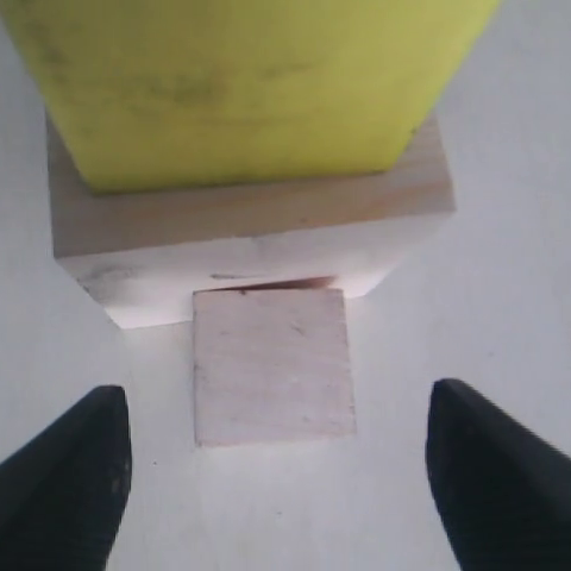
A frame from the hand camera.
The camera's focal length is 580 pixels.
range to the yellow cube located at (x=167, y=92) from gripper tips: 7.0 cm
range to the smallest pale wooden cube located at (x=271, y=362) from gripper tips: 2.7 cm
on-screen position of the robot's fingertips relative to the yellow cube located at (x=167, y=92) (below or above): below
